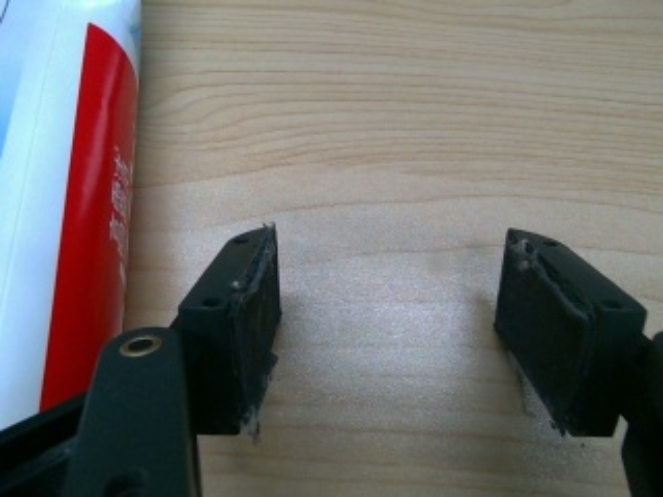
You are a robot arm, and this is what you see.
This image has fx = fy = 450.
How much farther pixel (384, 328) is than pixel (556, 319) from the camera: 36 millimetres.
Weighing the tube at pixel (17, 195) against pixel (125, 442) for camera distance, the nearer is pixel (125, 442).
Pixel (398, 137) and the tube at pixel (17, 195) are 97 millimetres apart.
